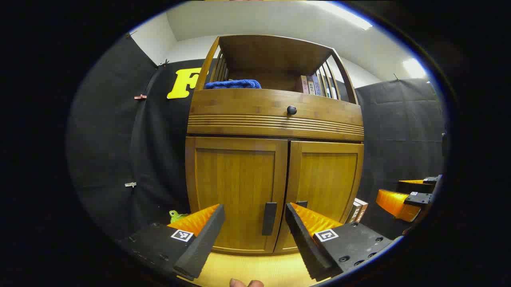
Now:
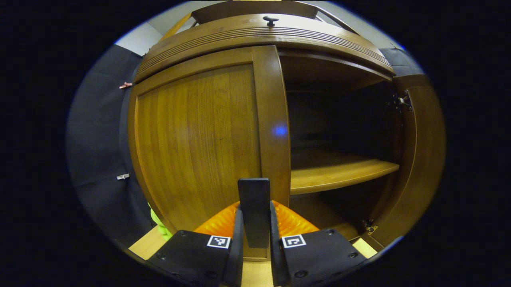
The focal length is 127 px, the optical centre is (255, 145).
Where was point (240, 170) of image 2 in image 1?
[262, 199]
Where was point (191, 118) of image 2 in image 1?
[241, 174]
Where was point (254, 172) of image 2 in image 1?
[268, 200]
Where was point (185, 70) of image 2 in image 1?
[237, 146]
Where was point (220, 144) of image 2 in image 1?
[255, 188]
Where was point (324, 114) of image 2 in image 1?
hidden
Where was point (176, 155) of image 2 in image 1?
[228, 190]
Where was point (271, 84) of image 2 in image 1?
[281, 164]
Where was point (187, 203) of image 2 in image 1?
[227, 214]
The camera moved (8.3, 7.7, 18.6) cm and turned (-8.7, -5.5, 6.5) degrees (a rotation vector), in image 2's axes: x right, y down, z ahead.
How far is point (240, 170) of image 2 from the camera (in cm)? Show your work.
Same point in image 1: (262, 199)
Lens distortion: too large to triangulate
Depth by eye ≈ 14.9 cm
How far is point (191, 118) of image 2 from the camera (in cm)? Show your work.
Same point in image 1: (241, 174)
Lens distortion: too large to triangulate
Depth by eye ≈ 14.4 cm
